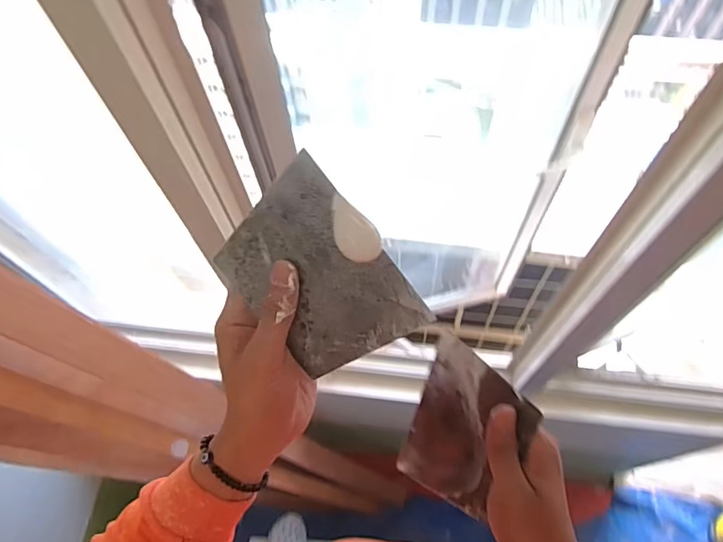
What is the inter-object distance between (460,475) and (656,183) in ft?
1.319

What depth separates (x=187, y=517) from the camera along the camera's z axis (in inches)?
13.92

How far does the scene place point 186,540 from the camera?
0.357 metres

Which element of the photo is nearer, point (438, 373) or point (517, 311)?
point (438, 373)

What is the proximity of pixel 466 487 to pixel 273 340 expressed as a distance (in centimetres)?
20.0

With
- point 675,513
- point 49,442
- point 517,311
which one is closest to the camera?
point 49,442

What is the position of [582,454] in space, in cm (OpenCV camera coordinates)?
(81.8, 68.0, 174.6)

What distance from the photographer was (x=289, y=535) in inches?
53.27

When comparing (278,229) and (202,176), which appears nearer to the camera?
(278,229)

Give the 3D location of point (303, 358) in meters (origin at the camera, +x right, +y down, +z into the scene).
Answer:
(-0.041, 0.065, 0.359)

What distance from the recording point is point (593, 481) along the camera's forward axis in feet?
5.676

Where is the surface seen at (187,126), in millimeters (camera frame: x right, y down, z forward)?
(-188, -154, 574)

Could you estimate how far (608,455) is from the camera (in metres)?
1.694

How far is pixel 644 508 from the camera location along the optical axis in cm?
178.9

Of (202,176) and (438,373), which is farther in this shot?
(202,176)

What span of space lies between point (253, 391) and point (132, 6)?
0.352 metres

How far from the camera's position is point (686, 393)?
1.114 metres

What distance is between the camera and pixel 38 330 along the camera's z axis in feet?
2.519

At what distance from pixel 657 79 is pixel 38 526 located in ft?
4.960

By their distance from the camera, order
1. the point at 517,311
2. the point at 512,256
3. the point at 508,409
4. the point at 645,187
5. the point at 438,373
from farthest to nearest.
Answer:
the point at 517,311
the point at 512,256
the point at 645,187
the point at 438,373
the point at 508,409

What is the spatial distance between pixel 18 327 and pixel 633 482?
6.827 ft

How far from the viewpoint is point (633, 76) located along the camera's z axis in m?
0.997

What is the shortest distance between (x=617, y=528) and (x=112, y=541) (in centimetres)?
188.3
